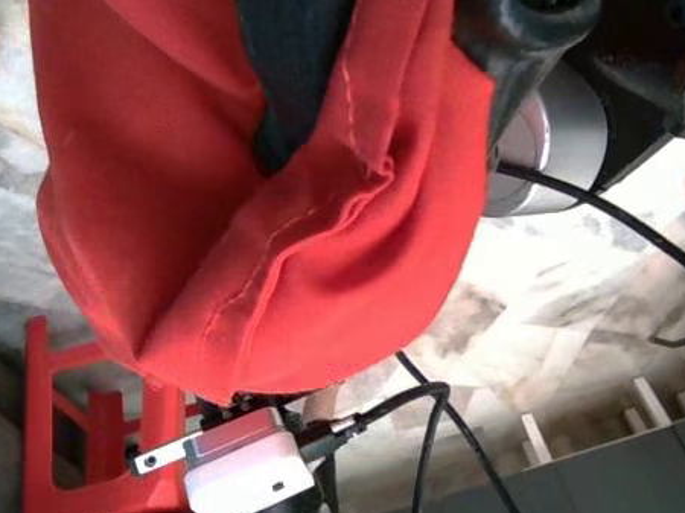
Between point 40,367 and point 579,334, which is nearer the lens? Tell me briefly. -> Point 40,367, by the look of it.
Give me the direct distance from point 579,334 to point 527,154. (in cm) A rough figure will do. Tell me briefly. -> Approximately 159 cm.
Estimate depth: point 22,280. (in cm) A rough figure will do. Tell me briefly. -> Somewhere near 116 cm.
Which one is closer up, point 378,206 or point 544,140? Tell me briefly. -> Point 378,206, by the look of it.
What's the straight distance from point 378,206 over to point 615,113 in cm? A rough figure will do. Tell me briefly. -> Close to 25 cm.
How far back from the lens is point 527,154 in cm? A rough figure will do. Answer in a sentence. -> It's roughly 27 cm from the lens.
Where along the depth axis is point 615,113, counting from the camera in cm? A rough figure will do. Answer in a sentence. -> The depth is 27 cm.
